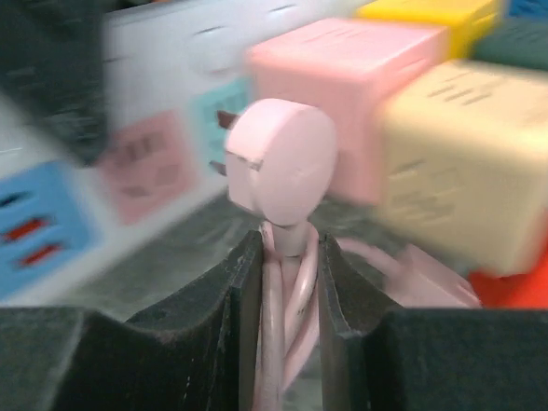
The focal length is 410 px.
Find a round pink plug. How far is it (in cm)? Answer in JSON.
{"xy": [282, 159], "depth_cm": 10.9}
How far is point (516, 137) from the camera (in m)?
0.12
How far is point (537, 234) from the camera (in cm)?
13.1
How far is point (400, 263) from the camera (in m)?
0.21
